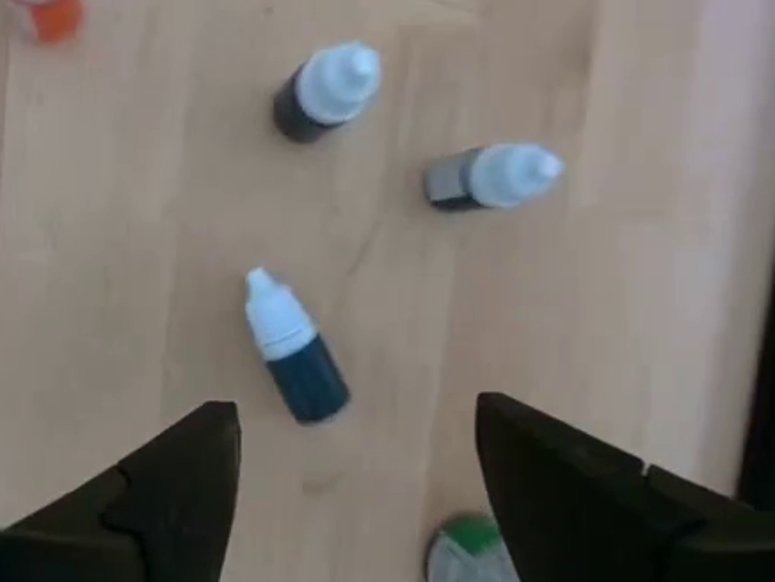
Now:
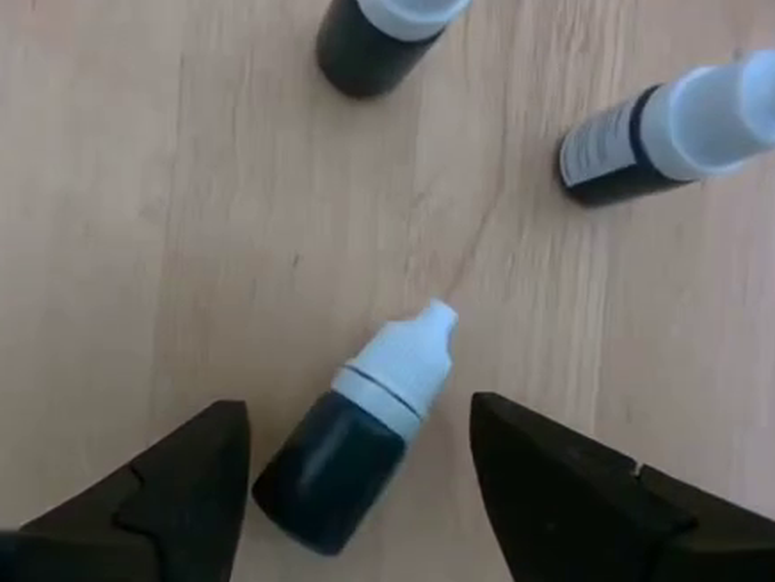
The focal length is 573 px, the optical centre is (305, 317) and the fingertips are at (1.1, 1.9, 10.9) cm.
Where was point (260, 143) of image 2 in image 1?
[236, 168]
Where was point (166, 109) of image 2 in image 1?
[176, 145]
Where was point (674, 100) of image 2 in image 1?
[479, 167]
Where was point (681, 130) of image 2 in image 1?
[485, 183]
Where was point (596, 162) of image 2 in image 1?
[445, 191]
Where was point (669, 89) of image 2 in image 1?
[477, 158]
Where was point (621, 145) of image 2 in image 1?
[456, 185]
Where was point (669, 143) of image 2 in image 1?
[478, 189]
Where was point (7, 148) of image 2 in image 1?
[75, 171]
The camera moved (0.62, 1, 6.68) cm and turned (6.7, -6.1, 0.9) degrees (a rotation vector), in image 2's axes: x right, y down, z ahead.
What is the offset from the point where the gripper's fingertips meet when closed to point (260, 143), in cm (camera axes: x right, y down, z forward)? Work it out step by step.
In image 1: (236, 168)
Lens distortion: small
Without the rotation = (236, 168) rotated by (-6.7, 6.1, -0.9) degrees = (297, 239)
Parallax in y = 239 - 143 = 96 px
Pixels from centre = 239 - 317 = -78 px
Depth = (focal length × move down - pixels from centre × move ahead) / parallax = (573 × 1 - (-78) × 6.68) / 96 = (573 - (-521.04)) / 96 = 1094.04 / 96 = 11.4 cm
Right of the camera = (x - centre x) × depth / focal length = (260 - 305) × 11.4 / 573 = -0.9 cm
Down from the camera = (y - centre y) × depth / focal length = (143 - 317) × 11.4 / 573 = -3.5 cm
Offset = (right, down, depth) - fingertips = (-0.9, -3.5, 11.4) - (1.1, 1.9, 10.9) = (-2.0, -5.4, 0.5) cm
Between the fingers? no
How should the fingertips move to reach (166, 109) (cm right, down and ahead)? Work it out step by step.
In image 1: (176, 145)
Lens distortion: small
Without the rotation = (176, 145) rotated by (-6.7, 6.1, -0.9) degrees = (239, 220)
Parallax in y = 220 - 109 = 111 px
Pixels from centre = 220 - 317 = -97 px
Depth = (focal length × move down - pixels from centre × move ahead) / parallax = (573 × 1 - (-97) × 6.68) / 111 = (573 - (-647.96)) / 111 = 1220.96 / 111 = 11.0 cm
Right of the camera = (x - centre x) × depth / focal length = (166 - 305) × 11.0 / 573 = -2.7 cm
Down from the camera = (y - centre y) × depth / focal length = (109 - 317) × 11.0 / 573 = -4.0 cm
Offset = (right, down, depth) - fingertips = (-2.7, -4.0, 11.0) - (1.1, 1.9, 10.9) = (-3.8, -5.9, 0.1) cm
Between the fingers? no
